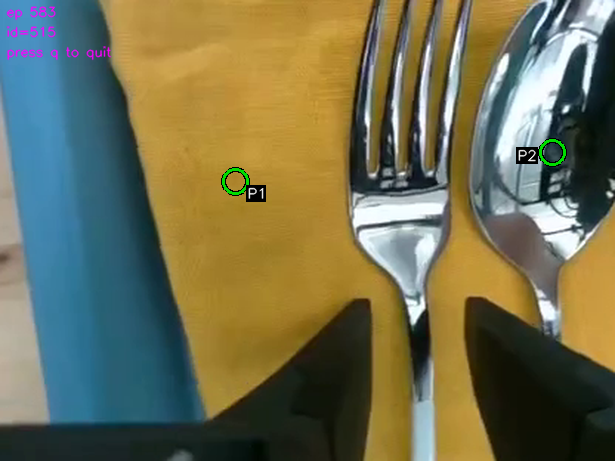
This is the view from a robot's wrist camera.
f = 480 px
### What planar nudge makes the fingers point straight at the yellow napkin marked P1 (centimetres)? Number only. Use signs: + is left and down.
3.9, -3.0

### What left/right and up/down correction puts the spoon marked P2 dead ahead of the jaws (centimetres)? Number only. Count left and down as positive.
-3.4, -3.3

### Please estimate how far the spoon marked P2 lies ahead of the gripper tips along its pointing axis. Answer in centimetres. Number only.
2.0

